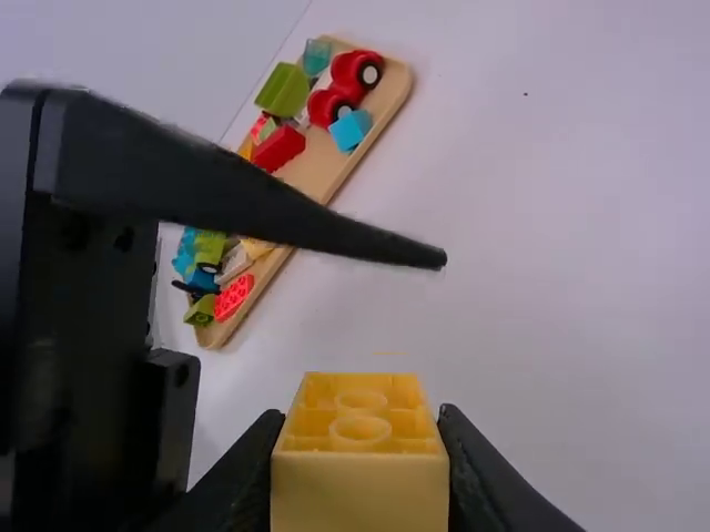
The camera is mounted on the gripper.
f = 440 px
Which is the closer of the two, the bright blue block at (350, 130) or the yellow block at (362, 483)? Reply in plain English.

Of the yellow block at (362, 483) and the bright blue block at (350, 130), the one nearer the lens is the yellow block.

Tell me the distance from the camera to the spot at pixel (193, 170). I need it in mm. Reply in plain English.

The estimated depth of the spot at pixel (193, 170) from the camera is 79 mm.

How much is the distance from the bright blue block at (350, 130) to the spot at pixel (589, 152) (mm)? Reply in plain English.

The vector from the bright blue block at (350, 130) to the spot at pixel (589, 152) has a length of 226 mm.

